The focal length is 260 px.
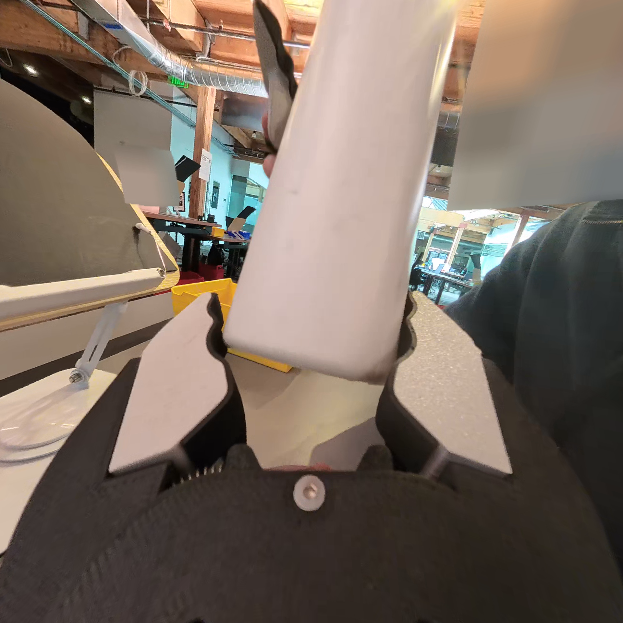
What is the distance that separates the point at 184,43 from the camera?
3.79m

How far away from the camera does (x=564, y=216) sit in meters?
0.33

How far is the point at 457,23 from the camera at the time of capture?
10.469 ft

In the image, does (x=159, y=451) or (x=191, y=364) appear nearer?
(x=159, y=451)

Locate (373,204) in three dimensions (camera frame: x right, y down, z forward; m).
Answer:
(0.021, -0.037, 0.090)

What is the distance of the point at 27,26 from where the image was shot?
4049mm

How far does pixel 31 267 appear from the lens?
0.684 ft

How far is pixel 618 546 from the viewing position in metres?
0.18

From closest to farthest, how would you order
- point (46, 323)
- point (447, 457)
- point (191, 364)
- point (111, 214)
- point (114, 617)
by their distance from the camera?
point (114, 617), point (447, 457), point (191, 364), point (111, 214), point (46, 323)

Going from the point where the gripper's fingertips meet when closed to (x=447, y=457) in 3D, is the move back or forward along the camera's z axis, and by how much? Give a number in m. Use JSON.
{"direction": "back", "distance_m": 0.084}

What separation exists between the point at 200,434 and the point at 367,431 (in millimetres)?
375

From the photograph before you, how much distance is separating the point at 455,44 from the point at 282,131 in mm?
4380

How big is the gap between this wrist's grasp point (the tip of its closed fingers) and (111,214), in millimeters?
326

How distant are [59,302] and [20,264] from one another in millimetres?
38

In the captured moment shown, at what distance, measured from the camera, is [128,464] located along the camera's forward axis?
0.06 m

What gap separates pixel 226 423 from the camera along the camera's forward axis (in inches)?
2.78

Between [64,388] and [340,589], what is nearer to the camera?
[340,589]

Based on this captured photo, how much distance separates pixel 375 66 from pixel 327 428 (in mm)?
383

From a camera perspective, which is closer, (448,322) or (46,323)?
(448,322)

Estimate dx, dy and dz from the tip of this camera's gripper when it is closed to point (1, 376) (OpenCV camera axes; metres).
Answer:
(-0.407, 0.096, 0.200)

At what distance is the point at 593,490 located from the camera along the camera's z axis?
7.97 inches

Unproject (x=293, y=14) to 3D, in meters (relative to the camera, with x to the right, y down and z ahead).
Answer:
(-0.217, -3.633, 3.201)

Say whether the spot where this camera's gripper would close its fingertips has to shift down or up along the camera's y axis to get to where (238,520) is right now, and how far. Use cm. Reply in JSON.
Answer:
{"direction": "down", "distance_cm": 4.7}

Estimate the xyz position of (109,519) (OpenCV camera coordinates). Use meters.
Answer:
(-0.038, 0.039, 0.049)

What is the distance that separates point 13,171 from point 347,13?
32.0 centimetres

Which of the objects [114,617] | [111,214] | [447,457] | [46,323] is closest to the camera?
[114,617]

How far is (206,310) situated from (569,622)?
0.12 m
